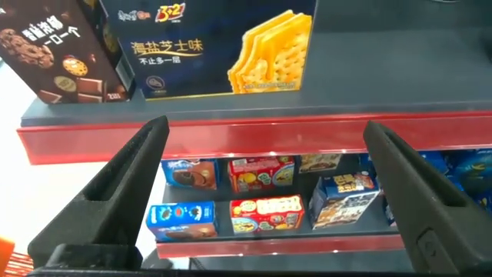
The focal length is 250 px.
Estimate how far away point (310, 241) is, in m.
0.534
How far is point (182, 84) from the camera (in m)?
0.218
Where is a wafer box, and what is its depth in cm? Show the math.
Pixel: (224, 48)
Endpoints: (123, 49), (307, 49)
Size in the image = 307 - 123 = 184 px
True size ≈ 14.2 cm
Depth = focal length × true size / size in the image = 250 × 14.2 / 184 = 19.3 cm
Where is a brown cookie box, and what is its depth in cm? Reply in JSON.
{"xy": [51, 49], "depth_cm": 18.8}
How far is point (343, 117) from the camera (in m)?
0.220
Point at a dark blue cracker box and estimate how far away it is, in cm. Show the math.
Pixel: (180, 221)
Endpoints: (147, 223), (215, 219)
Size in the image = √((215 - 147)² + (223 - 219)²) = 68 px
True size ≈ 13.0 cm
Depth = focal length × true size / size in the image = 250 × 13.0 / 68 = 47.8 cm
